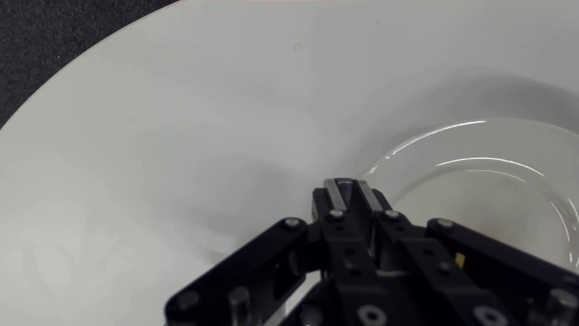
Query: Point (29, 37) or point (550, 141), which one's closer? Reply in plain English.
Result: Point (550, 141) is in front.
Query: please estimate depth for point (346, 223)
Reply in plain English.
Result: 11.9 centimetres from the camera.
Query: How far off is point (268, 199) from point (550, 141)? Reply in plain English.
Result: Around 24.0 centimetres, point to point.
